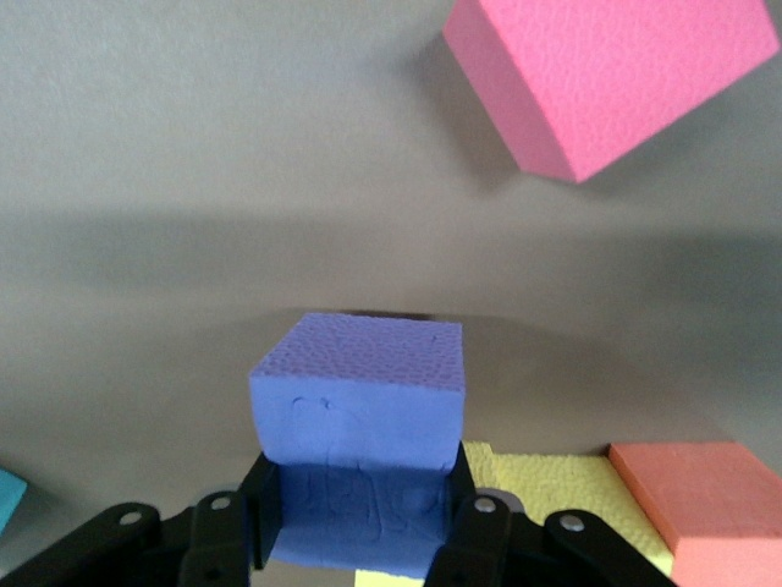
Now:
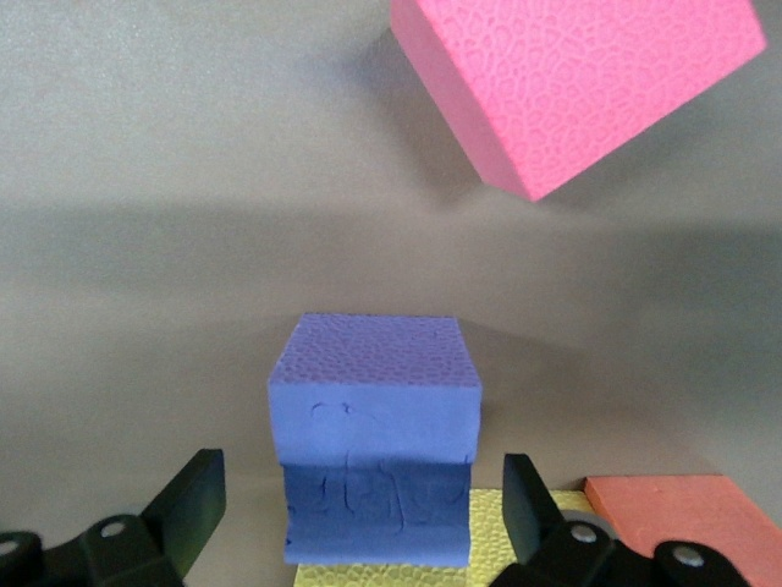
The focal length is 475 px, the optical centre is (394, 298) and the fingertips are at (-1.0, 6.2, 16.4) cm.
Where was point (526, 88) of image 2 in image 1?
[575, 85]
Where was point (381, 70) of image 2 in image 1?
[433, 71]
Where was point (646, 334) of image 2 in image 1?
[657, 324]
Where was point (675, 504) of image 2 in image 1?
[693, 465]
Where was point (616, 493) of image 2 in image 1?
[638, 457]
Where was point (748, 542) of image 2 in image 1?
[759, 496]
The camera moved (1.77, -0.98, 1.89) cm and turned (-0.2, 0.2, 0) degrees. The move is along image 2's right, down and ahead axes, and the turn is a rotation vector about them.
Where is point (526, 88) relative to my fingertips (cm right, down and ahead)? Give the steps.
Match in image 1: (575, 85)
Lens distortion: small
With the camera's turn undone = (575, 85) rotated by (0.2, -0.2, 0) degrees = (573, 83)
Disparity in x = 573 - 526 = 47 px
Pixels from centre = 573 - 394 = 179 px
Depth = (focal length * move right - pixels from centre * move ahead) / disparity = (475 * 1.77 - 179 * 1.89) / 47 = (840.75 - 338.31) / 47 = 502.44 / 47 = 10.7 cm
Right of the camera = (x - centre x) * depth / focal length = (526 - 394) * 10.7 / 475 = 3.0 cm
Down from the camera = (y - centre y) * depth / focal length = (88 - 298) * 10.7 / 475 = -4.7 cm
From the fingertips = (right, down, depth) - fingertips = (3.0, -4.7, 10.7) - (-1.0, 6.2, 16.4) = (4.0, -10.9, -5.7) cm
If I closed now, would that point be between the fingertips? no
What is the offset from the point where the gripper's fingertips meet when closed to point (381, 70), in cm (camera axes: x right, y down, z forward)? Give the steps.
Match in image 1: (433, 71)
Lens distortion: small
With the camera's turn undone = (433, 71) rotated by (0.2, -0.2, 0) degrees = (431, 69)
Disparity in x = 431 - 381 = 50 px
Pixels from centre = 431 - 394 = 37 px
Depth = (focal length * move right - pixels from centre * move ahead) / disparity = (475 * 1.77 - 37 * 1.89) / 50 = (840.75 - 69.93) / 50 = 770.82 / 50 = 15.4 cm
Right of the camera = (x - centre x) * depth / focal length = (381 - 394) * 15.4 / 475 = -0.4 cm
Down from the camera = (y - centre y) * depth / focal length = (70 - 298) * 15.4 / 475 = -7.4 cm
From the fingertips = (right, down, depth) - fingertips = (-0.4, -7.4, 15.4) - (-1.0, 6.2, 16.4) = (0.6, -13.6, -1.0) cm
If I closed now, would that point be between the fingertips? no
